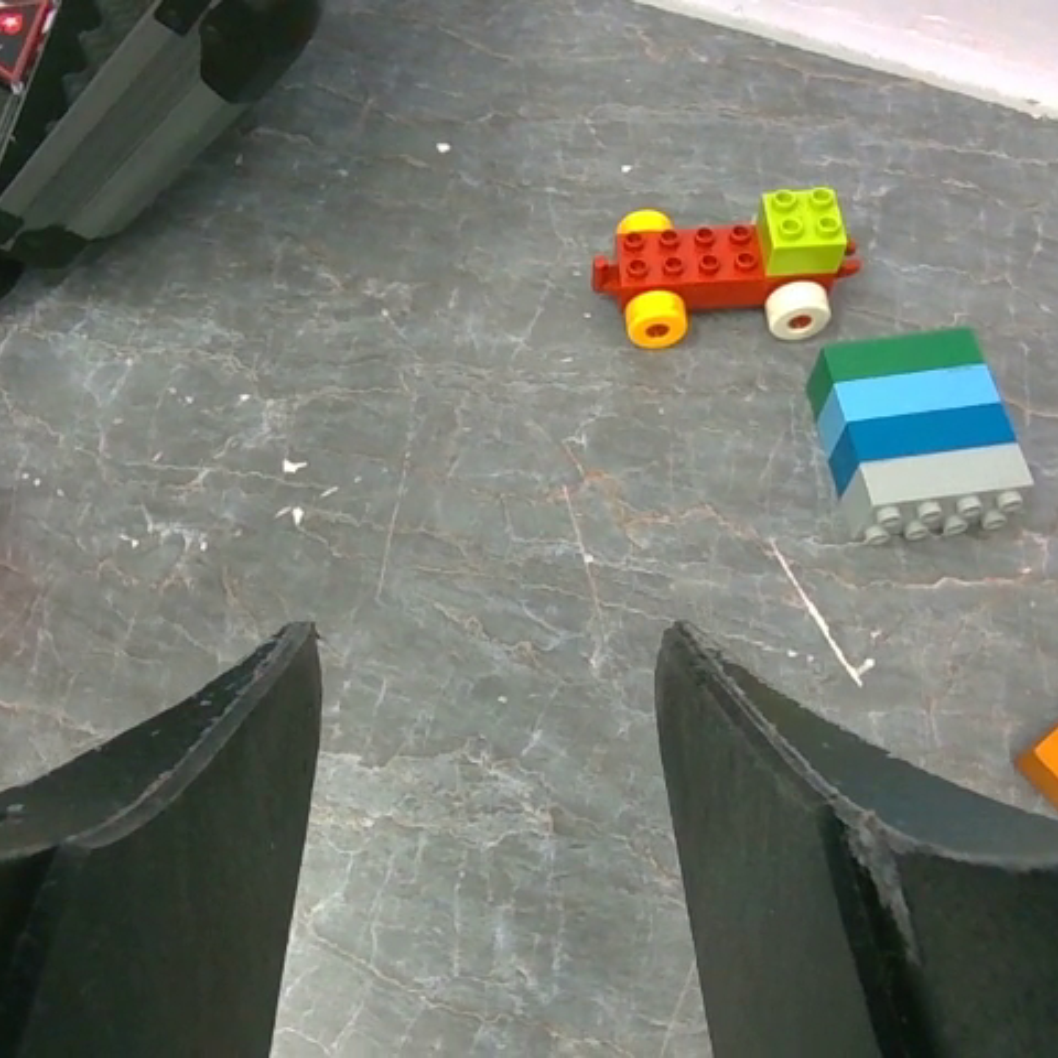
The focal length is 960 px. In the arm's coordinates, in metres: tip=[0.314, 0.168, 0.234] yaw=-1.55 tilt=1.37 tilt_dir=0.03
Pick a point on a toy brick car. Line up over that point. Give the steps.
Toy brick car: pixel (715, 258)
Spot straight below the gripper: (529, 861)
Error right in the image ≈ 0.088 m
Error up in the image ≈ 0.248 m
Image right, in the arm's axes = (cos(yaw), sin(yaw)) = (cos(-1.55), sin(-1.55)) = (0.021, -1.000)
Image up, in the arm's axes = (-sin(yaw), cos(yaw)) = (1.000, 0.021)
Move = error right · image right + error up · image up = 0.088 · (0.021, -1.000) + 0.248 · (1.000, 0.021) = (0.250, -0.083) m
New position = tip + move = (0.314, 0.168) + (0.250, -0.083) = (0.564, 0.085) m
Length of the move = √(0.250² + (-0.083)²) = 0.263 m
Already lined up (within 0.02 m)? 0.263 ≥ 0.02, so no
